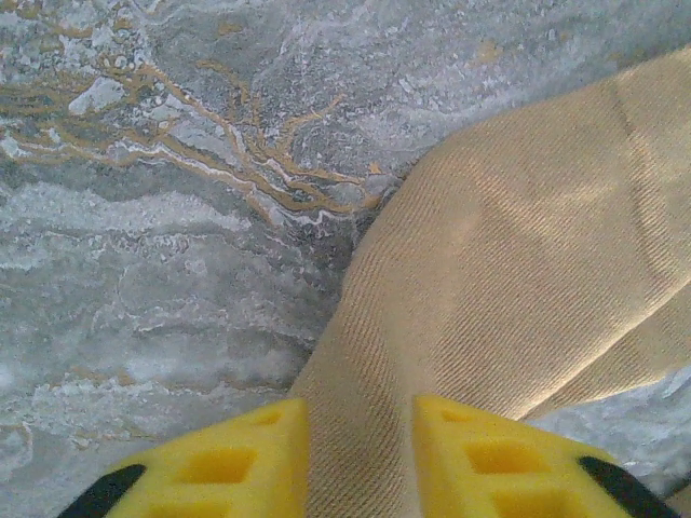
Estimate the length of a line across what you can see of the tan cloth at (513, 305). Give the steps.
Actual span ≈ 9.7 cm
Edges: (428, 154), (569, 403)
Span in the image = √((569 - 428)² + (403 - 154)²) = 286 px
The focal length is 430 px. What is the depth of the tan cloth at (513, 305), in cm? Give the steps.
Distance = focal length · actual span / span in the image = 430 · 9.7 / 286 = 14.6 cm
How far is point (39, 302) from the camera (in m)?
0.129
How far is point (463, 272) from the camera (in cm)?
13.1
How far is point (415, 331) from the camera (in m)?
0.120
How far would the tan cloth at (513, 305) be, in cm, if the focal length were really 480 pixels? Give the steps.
Distance = focal length · actual span / span in the image = 480 · 9.7 / 286 = 16.3 cm
